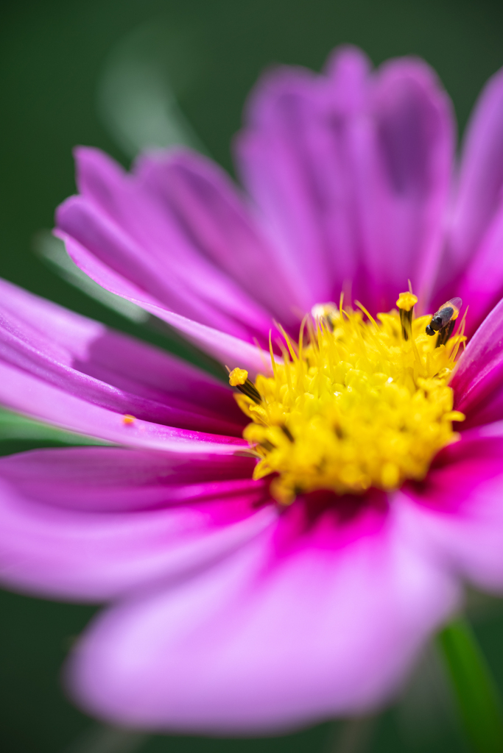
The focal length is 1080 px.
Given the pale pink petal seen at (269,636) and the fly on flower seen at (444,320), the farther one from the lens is the fly on flower.
